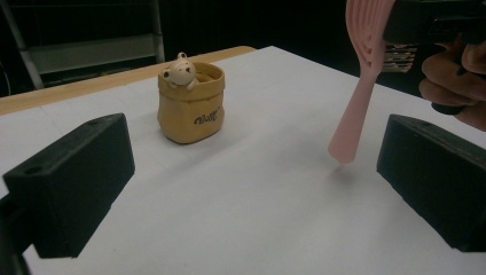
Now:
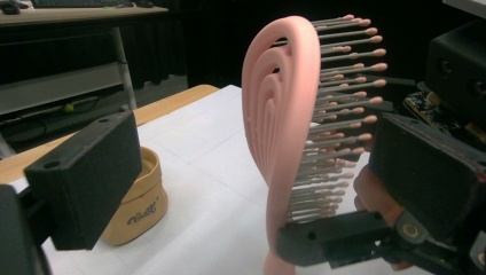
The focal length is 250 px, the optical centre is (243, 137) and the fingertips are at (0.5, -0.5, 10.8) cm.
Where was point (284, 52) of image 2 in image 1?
out of view
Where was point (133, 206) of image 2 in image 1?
[200, 107]
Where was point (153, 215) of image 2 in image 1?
[213, 124]
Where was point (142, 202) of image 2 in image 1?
[208, 105]
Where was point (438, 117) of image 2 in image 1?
out of view
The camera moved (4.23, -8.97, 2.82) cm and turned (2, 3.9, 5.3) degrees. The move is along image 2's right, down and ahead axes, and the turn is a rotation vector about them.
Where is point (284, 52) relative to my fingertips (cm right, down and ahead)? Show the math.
Same point in image 1: out of view, so can't triangulate
Estimated depth ≈ 8.8 cm
Right of the camera = (x - centre x) * depth / focal length = (284 - 243) * 8.8 / 250 = 1.4 cm
Down from the camera = (y - centre y) * depth / focal length = (52 - 137) * 8.8 / 250 = -3.0 cm
Offset = (right, down, depth) - fingertips = (1.4, -3.0, 8.8) - (0.5, -0.5, 10.8) = (0.9, -2.5, -2.0) cm
Between the fingers? no
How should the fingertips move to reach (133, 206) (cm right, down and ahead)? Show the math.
Same point in image 1: (200, 107)
Lens distortion: small
Without the rotation = (200, 107) rotated by (-2, -3.9, -5.3) degrees = (180, 120)
Shift in y = 120 - 206 = -86 px
Pixels from centre = 120 - 137 = -17 px
Depth = (focal length * move down - pixels from centre * move ahead) / shift = (250 * (-8.97) - (-17) * 2.82) / (-86) = (-2242.5 - (-47.94)) / (-86) = -2194.56 / (-86) = 25.5 cm
Right of the camera = (x - centre x) * depth / focal length = (133 - 243) * 25.5 / 250 = -11.2 cm
Down from the camera = (y - centre y) * depth / focal length = (206 - 137) * 25.5 / 250 = 7.0 cm
Offset = (right, down, depth) - fingertips = (-11.2, 7.0, 25.5) - (0.5, -0.5, 10.8) = (-11.7, 7.5, 14.7) cm
Between the fingers? no
